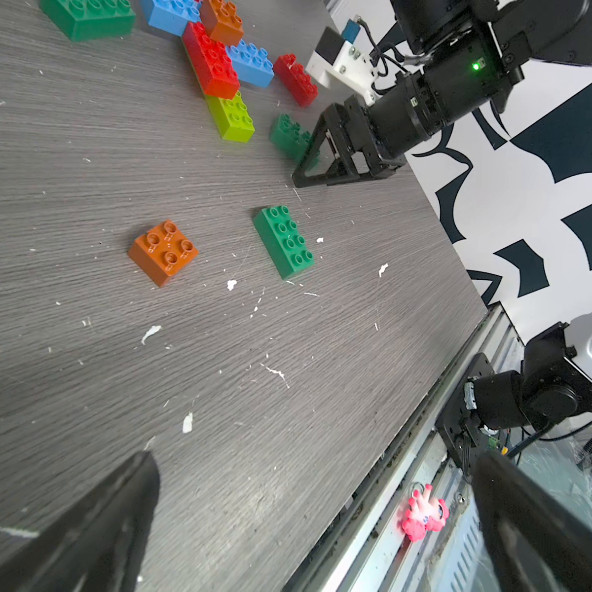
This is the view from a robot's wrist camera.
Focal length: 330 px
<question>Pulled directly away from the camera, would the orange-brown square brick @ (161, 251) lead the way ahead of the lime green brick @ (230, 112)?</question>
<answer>no</answer>
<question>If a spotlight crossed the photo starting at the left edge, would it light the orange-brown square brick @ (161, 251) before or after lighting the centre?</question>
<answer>before</answer>
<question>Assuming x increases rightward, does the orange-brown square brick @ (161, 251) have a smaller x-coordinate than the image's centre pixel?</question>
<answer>yes</answer>
